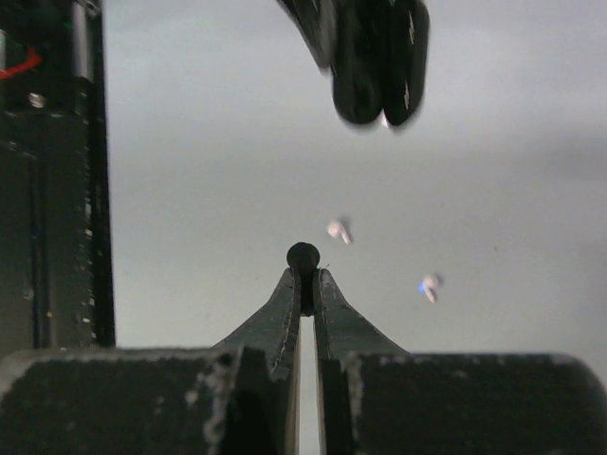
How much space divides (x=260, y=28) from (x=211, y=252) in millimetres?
271

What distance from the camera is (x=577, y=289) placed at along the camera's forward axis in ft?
1.68

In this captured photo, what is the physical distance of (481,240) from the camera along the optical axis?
502mm

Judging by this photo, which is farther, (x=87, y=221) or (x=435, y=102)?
(x=435, y=102)

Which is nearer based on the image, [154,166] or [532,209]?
[154,166]

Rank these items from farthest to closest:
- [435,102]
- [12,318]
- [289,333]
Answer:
[435,102] → [12,318] → [289,333]

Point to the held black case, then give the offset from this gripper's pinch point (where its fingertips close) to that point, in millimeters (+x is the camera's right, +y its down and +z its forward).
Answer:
[375,57], offset (32, -99, 45)

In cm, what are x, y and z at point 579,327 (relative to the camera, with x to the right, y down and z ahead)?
(35.2, 12.8, 51.0)

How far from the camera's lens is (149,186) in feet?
1.53

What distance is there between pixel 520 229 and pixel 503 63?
0.21 m

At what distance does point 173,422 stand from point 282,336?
0.06 metres

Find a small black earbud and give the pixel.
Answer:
(302,253)

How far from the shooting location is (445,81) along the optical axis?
50.7cm

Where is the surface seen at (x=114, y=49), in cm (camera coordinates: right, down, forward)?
(-21.7, -20.4, 46.9)

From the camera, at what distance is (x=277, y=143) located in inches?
18.97

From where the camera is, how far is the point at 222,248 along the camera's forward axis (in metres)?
0.47

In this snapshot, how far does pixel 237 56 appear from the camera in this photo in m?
0.48

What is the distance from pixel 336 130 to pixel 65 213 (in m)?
0.32

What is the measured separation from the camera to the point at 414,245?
49.3cm
